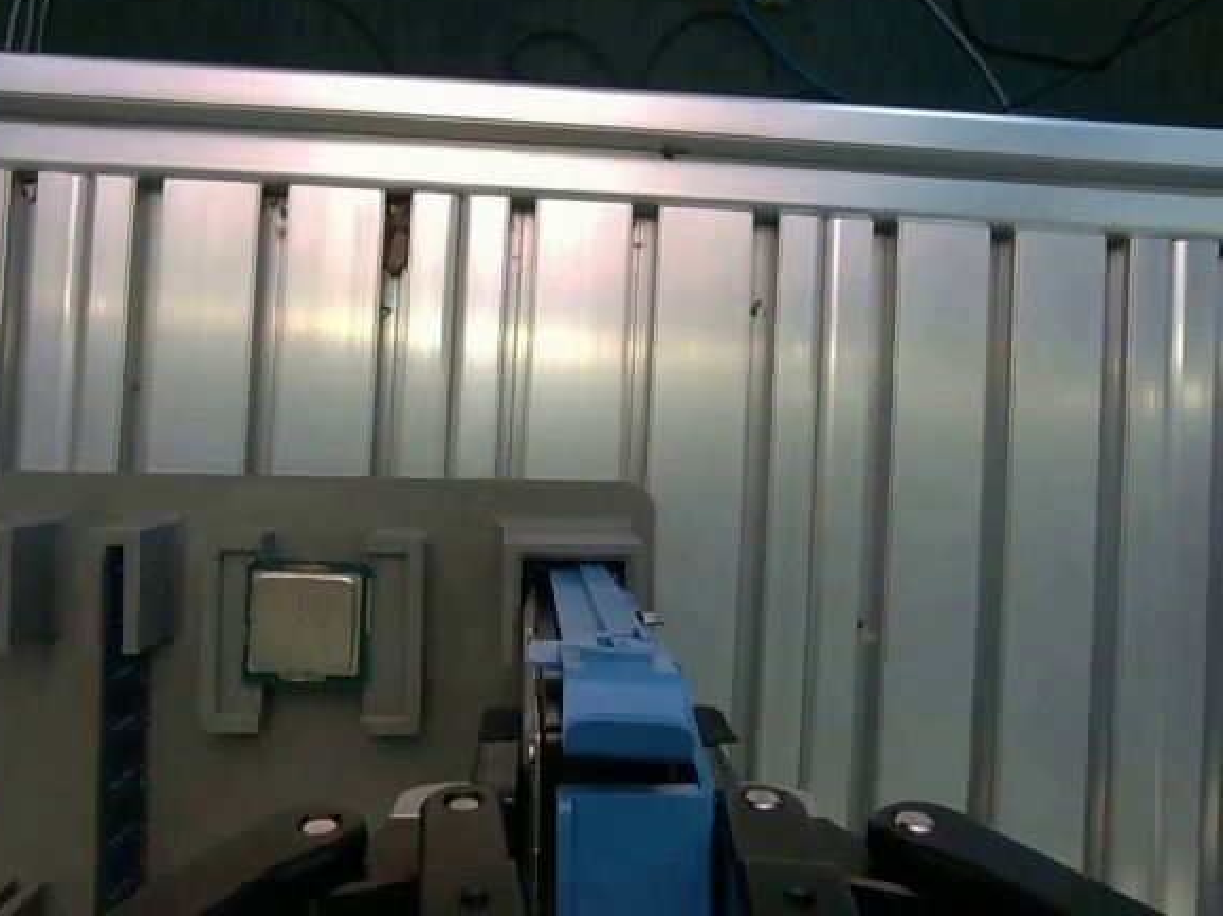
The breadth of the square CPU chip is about 0.034 m.
